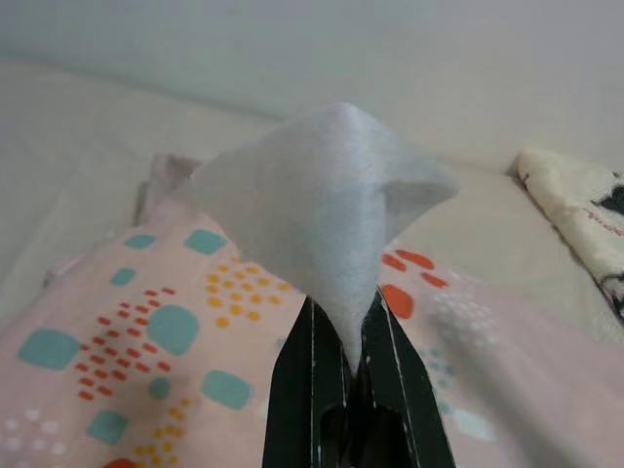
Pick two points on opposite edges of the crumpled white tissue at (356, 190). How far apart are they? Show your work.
Real size ≈ 4.0 cm
Endpoints: (273, 273), (403, 144)
Apparent size = √((403 − 273)² + (273 − 144)²) = 183 px
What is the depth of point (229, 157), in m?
0.10
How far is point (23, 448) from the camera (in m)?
0.21
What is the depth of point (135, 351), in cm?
24.1
